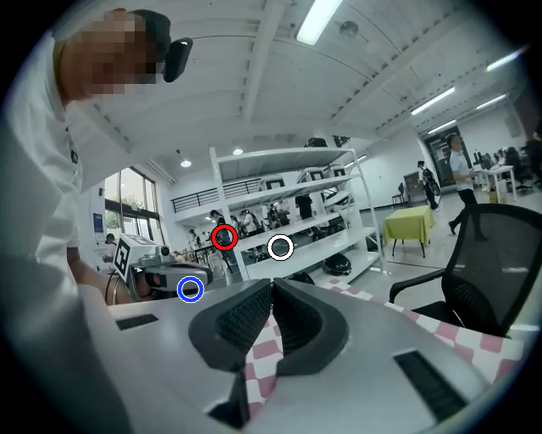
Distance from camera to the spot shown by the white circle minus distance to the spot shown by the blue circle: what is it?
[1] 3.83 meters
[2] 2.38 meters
[1]
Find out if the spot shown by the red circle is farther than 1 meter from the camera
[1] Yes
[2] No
[1]
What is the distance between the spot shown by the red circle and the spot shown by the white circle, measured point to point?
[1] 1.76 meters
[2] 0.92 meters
[1]
